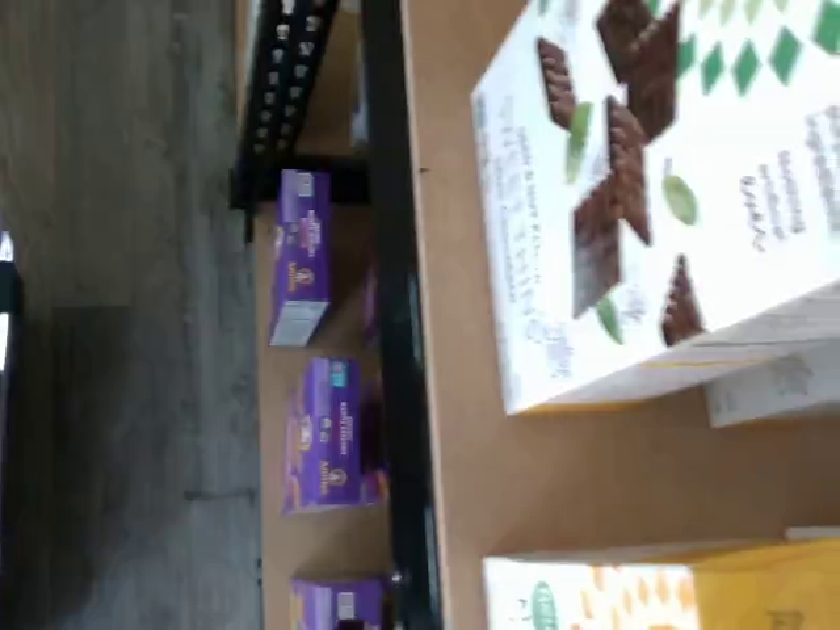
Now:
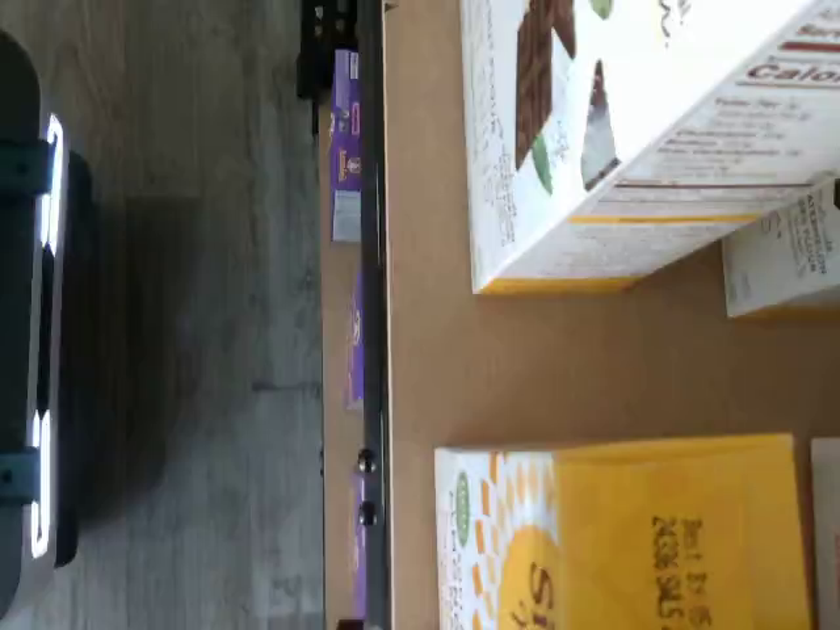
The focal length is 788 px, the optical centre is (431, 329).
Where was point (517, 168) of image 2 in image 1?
[575, 318]
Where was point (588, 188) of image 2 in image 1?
[668, 345]
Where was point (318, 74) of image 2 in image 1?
[255, 188]
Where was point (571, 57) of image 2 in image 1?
[646, 244]
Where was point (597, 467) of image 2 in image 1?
[727, 573]
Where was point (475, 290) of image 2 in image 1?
[510, 411]
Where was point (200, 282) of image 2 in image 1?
[130, 390]
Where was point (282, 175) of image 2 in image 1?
[215, 282]
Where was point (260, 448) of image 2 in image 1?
[193, 559]
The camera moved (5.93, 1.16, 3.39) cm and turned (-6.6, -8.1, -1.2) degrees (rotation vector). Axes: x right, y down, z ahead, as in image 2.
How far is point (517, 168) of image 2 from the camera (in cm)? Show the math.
In image 1: (575, 318)
Lens distortion: small
Corrected for the turn = (575, 318) rotated by (6.6, 8.1, 1.2) degrees = (697, 229)
Shift in x = 697 − 517 = 180 px
Pixels from centre = 697 − 431 = 266 px
Depth = (focal length × move right − pixels from centre × move ahead) / shift = (788 × 5.93 − 266 × 3.39) / 180 = (4672.84 − 901.74) / 180 = 3771.1 / 180 = 21.0 cm
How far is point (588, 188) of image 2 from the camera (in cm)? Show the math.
In image 1: (668, 345)
Lens distortion: small
Corrected for the turn = (668, 345) rotated by (6.6, 8.1, 1.2) degrees = (798, 259)
Shift in x = 798 − 588 = 210 px
Pixels from centre = 798 − 431 = 367 px
Depth = (focal length × move right − pixels from centre × move ahead) / shift = (788 × 5.93 − 367 × 3.39) / 210 = (4672.84 − 1244.13) / 210 = 3428.71 / 210 = 16.3 cm
